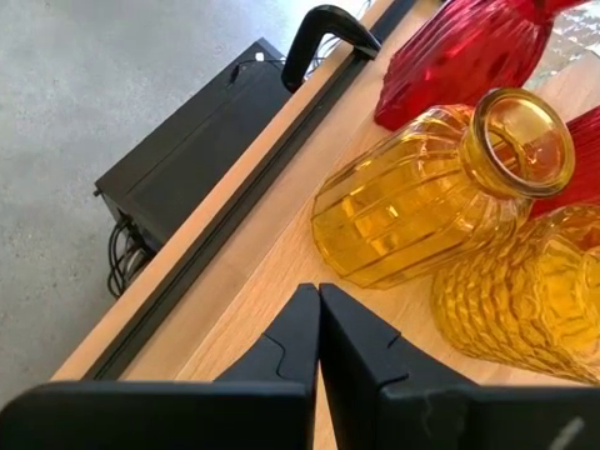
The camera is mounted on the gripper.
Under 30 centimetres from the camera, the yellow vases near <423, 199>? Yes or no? yes
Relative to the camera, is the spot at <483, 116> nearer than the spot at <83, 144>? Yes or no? yes
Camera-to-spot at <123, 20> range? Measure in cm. approximately 126.3 centimetres
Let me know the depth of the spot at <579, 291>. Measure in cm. approximately 15.2 centimetres
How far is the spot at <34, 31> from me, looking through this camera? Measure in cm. approximately 117.1 centimetres
